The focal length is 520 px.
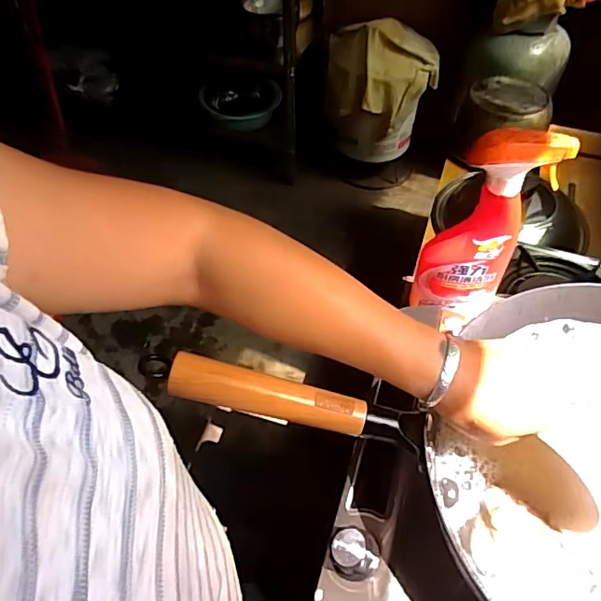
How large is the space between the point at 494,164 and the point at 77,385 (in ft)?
1.319

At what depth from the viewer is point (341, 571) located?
0.435m

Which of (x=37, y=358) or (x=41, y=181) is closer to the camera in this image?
(x=37, y=358)

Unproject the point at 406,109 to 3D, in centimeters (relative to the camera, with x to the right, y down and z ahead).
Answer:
(34.0, -61.3, 168.3)

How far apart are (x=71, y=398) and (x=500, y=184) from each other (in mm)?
426

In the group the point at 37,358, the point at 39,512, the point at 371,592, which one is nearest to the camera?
the point at 39,512

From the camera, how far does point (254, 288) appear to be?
0.358 meters

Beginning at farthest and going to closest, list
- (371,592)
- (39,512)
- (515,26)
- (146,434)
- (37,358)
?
(515,26) → (371,592) → (146,434) → (37,358) → (39,512)

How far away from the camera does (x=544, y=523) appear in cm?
41.6

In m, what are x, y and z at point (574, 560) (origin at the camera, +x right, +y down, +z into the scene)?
(0.211, 0.200, 0.403)

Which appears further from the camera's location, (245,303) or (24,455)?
(245,303)

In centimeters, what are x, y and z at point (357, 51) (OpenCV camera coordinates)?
(17.7, -76.5, 161.1)

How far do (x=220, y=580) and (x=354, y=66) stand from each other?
1.597m

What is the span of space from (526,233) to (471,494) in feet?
2.798

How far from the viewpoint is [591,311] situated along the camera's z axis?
50.5 cm

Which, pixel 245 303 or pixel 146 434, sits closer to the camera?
pixel 146 434

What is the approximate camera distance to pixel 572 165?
1353mm

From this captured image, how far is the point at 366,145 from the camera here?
5.837 ft

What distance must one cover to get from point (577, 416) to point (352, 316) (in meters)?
0.244

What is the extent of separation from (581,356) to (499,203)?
6.51 inches

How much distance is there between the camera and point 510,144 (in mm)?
467

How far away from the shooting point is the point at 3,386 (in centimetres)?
20.3

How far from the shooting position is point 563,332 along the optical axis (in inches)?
20.00
